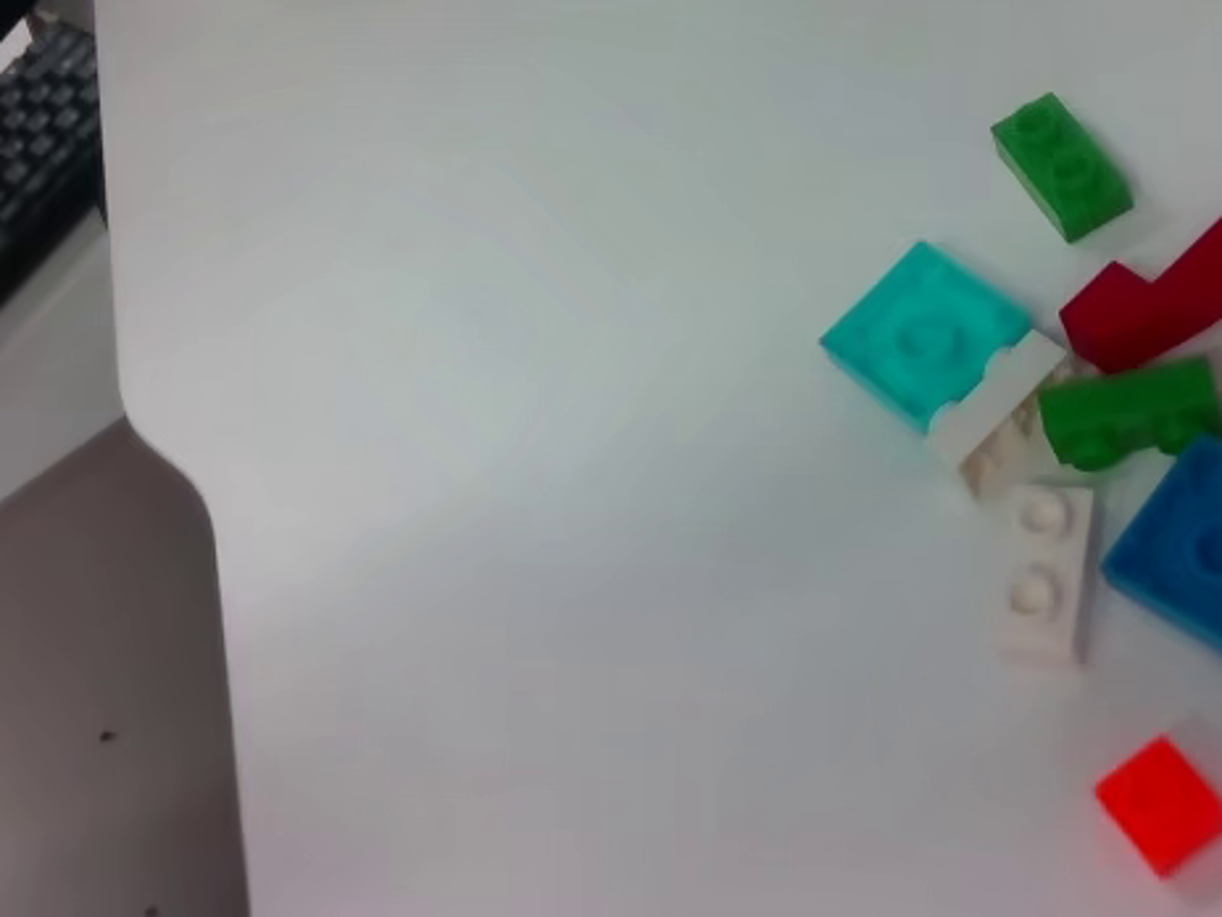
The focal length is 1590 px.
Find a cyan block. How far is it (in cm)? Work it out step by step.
Pixel: (936, 328)
Edge pixels: (870, 389), (980, 279)
Apparent size = sqrt((980 - 870)^2 + (389 - 279)^2) = 156 px
True size: about 3.2 cm
Depth = focal length * true size / apparent size = 1590 * 3.2 / 156 = 32.6 cm
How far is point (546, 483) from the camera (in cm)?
36.4
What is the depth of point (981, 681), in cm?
29.8
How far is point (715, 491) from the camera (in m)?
0.344
